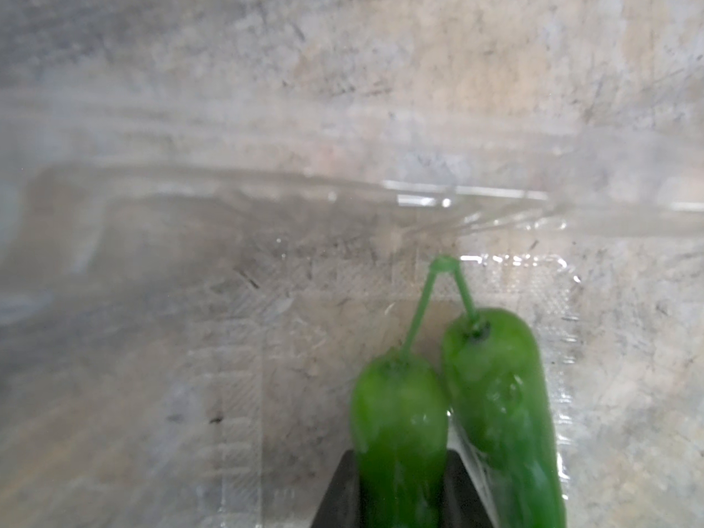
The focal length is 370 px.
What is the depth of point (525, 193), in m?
0.100
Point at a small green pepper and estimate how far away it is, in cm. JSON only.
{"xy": [492, 410], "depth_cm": 8.4}
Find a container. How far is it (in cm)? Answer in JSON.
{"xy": [150, 275], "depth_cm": 8.6}
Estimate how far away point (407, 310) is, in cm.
9.7
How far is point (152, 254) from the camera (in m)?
0.085
